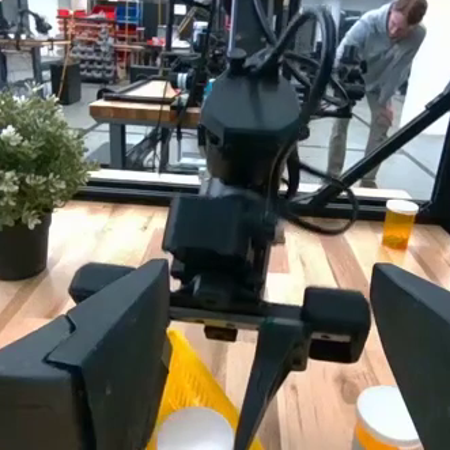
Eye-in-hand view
> Moving the white cap at (384, 413) the least distance sideways to touch a side border, which border, left or right, would it touch?
[A] left
[B] right
B
> To shove the white cap at (384, 413) toward the middle of the image, which side of it do you press on, left or right?
[A] left
[B] right
B
